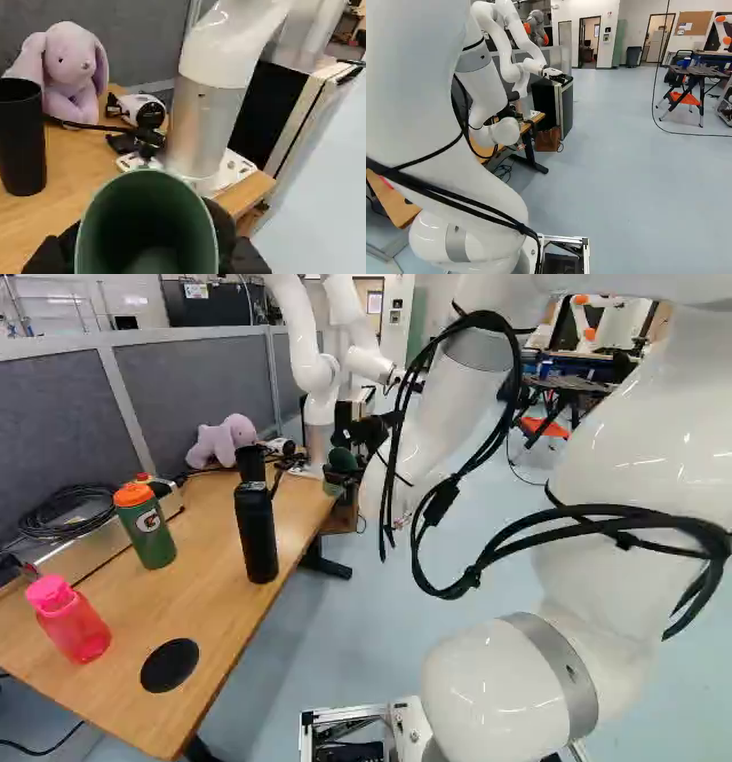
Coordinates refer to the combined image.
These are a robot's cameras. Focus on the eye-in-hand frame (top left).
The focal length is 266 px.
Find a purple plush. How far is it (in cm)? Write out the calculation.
Position in the image: (69, 71)
Opposite edges: (22, 44), (102, 94)
Span in pixels = sqrt((102 - 22)**2 + (94 - 44)**2) = 94 px
Actual span ~ 20.9 cm
Depth = focal length * actual span / span in pixels = 266 * 20.9 / 94 = 59.1 cm
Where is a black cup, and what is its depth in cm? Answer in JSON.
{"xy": [15, 137], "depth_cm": 36.6}
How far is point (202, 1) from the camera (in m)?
1.015
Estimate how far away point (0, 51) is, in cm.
66.7
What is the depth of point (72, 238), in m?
0.146
